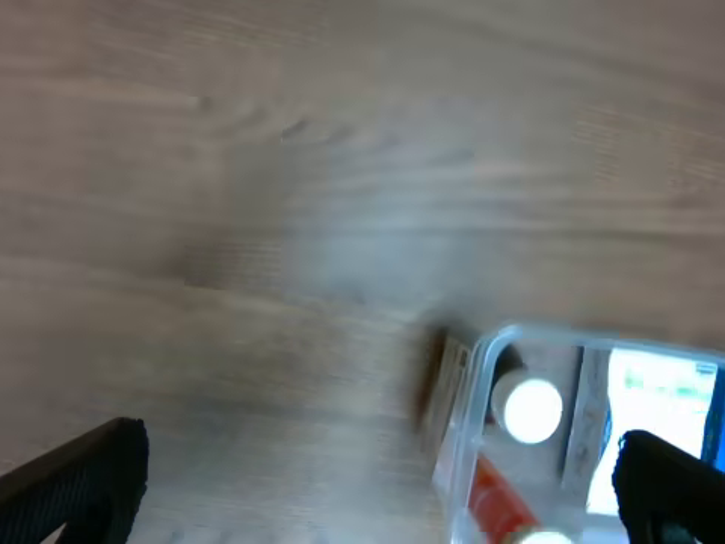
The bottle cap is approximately 4 centimeters in width.
